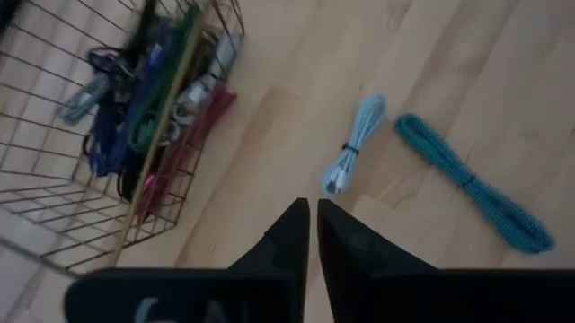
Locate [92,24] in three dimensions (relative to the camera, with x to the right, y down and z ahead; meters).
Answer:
(-0.257, -0.183, 0.376)

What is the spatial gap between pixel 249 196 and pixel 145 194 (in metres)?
0.11

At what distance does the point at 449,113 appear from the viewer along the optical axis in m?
0.29

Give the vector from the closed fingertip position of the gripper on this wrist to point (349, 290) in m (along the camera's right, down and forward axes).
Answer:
(0.004, 0.011, -0.040)

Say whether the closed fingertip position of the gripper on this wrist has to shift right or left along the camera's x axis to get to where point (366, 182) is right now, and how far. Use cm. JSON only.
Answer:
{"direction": "right", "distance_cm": 6.7}

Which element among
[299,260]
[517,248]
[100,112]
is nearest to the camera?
[299,260]

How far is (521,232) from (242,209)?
0.873 feet

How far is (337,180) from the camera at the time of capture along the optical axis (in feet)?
0.94

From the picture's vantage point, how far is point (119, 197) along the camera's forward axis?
1.113 feet

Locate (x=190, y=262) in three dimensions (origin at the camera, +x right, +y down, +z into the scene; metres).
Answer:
(-0.109, 0.107, 0.317)

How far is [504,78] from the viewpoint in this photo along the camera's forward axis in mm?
283

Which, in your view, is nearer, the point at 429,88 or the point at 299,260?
the point at 299,260

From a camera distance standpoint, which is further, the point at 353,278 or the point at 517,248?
the point at 517,248

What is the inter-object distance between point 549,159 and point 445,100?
0.11 m

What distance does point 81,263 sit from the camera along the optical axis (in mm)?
337

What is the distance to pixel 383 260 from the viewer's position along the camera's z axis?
6.2 cm

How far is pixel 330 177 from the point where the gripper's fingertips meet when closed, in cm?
18.2

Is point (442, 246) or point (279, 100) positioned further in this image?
point (279, 100)

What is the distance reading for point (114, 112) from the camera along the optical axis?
301mm

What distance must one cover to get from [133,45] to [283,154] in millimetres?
203

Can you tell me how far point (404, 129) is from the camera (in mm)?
286

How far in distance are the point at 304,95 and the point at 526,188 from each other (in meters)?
0.23

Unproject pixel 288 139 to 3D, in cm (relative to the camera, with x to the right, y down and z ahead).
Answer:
(-0.1, -2.7, 31.3)

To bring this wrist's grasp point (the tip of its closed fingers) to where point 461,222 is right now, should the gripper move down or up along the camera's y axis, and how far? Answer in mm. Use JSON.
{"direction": "down", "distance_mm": 37}

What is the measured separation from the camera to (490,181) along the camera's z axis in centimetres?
27.5

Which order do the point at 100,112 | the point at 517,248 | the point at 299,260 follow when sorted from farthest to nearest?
the point at 100,112, the point at 517,248, the point at 299,260

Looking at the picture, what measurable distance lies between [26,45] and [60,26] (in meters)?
0.06
